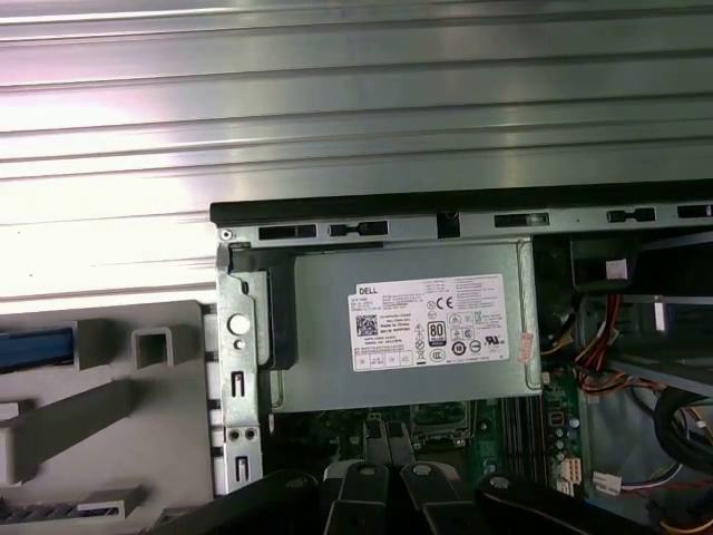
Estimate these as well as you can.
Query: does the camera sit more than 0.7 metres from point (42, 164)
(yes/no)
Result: no
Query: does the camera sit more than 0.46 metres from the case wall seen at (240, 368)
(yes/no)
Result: no
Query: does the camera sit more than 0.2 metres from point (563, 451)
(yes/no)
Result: yes
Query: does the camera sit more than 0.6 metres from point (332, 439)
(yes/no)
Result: no
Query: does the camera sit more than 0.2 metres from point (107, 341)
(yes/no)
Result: yes
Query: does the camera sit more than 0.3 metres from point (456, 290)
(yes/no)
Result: no
